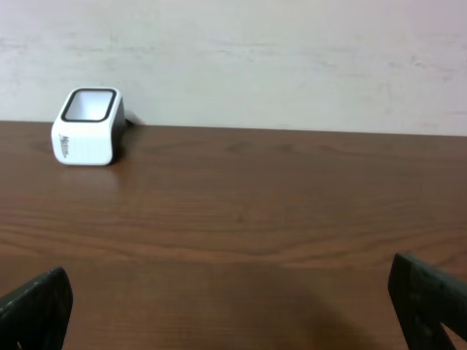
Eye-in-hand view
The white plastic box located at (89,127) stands 9.0 centimeters high.
